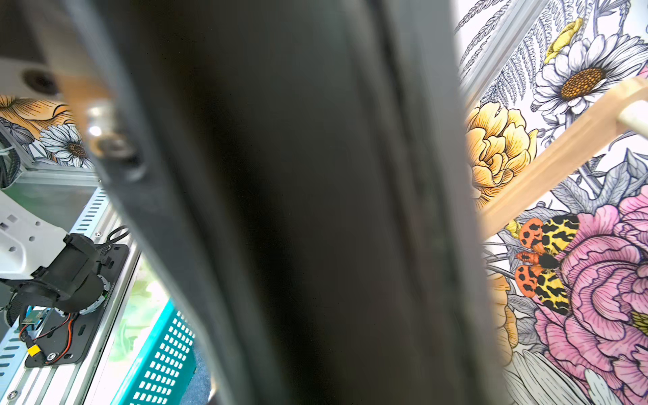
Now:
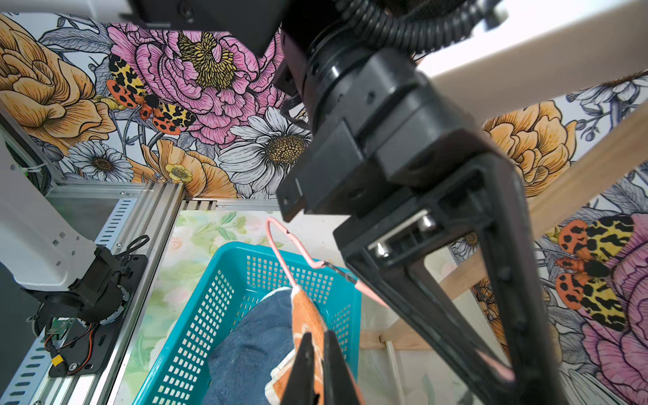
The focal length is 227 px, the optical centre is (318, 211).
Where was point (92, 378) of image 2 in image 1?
[72, 367]
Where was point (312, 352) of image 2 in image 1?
moved
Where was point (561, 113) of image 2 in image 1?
[526, 122]
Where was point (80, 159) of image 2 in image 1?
[53, 143]
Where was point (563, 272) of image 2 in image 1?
[521, 264]
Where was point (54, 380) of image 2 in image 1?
[30, 370]
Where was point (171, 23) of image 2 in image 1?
moved
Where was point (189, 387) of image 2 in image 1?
[175, 373]
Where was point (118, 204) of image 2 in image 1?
[96, 192]
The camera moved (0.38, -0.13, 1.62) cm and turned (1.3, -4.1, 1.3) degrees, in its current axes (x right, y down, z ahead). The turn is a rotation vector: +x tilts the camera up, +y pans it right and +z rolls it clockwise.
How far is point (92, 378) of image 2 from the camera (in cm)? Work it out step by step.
Match in image 1: (72, 367)
Lens distortion: small, but non-square pixels can throw off triangulation
Depth by eye ≈ 34.9 cm
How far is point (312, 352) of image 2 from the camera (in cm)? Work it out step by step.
Match in image 1: it moved, so can't triangulate
Depth by eye ≈ 8.1 cm
